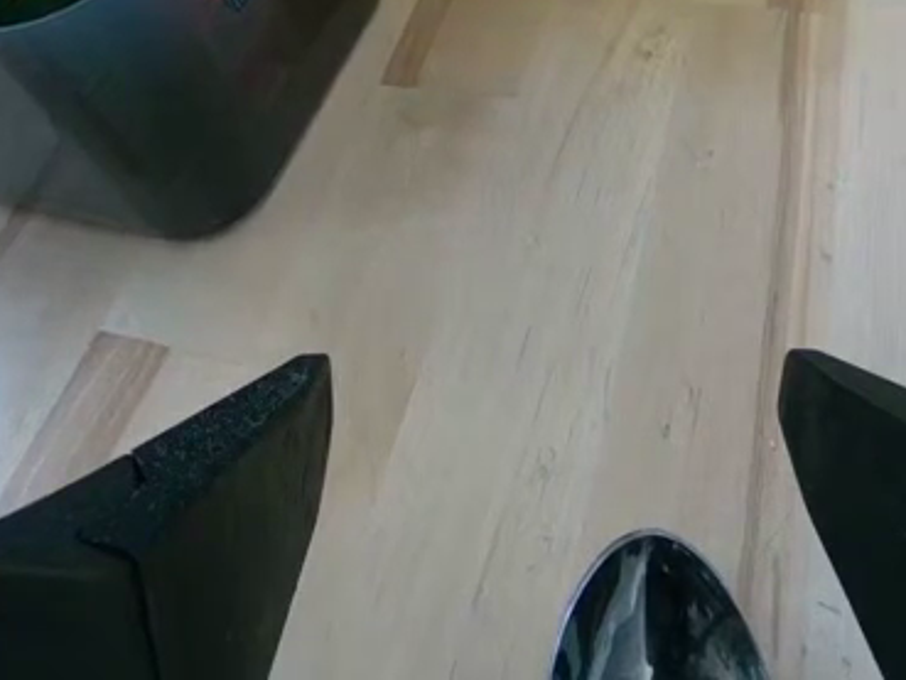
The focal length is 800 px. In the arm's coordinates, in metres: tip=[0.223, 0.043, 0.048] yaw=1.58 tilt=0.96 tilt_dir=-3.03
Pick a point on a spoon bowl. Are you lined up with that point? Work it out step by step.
Spoon bowl: pixel (659, 610)
Going straight down, the gripper lands at: (582, 517)
Error right in the image ≈ 0.012 m
Error up in the image ≈ -0.021 m
Image right, in the arm's axes = (cos(yaw), sin(yaw)) = (cos(1.58), sin(1.58)) = (-0.009, 1.000)
Image up, in the arm's axes = (-sin(yaw), cos(yaw)) = (-1.000, -0.009)
Move = error right × image right + error up × image up = 0.012 × (-0.009, 1.000) + (-0.021) × (-1.000, -0.009) = (0.021, 0.012) m
Goal = tip + move = (0.223, 0.043) + (0.021, 0.012) = (0.244, 0.055) m
Distance to move = √(0.021² + 0.012²) = 0.024 m
Lined up (within 0.02 m)? 0.024 ≥ 0.02, so no
